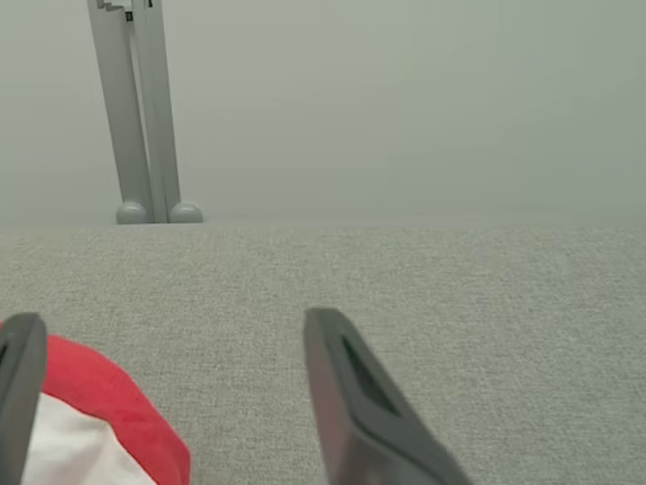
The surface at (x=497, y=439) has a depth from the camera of 30cm.
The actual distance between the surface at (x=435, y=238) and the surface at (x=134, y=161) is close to 42cm.
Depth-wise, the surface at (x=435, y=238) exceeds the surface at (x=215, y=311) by 9cm.
